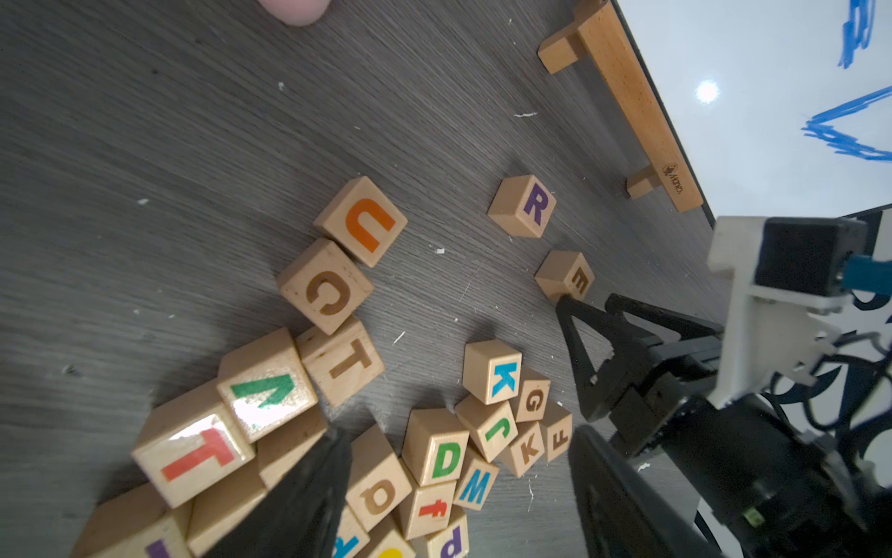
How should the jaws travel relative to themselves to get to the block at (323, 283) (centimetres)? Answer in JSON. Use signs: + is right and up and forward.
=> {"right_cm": -5.7, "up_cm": 2.1, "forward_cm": 5.7}
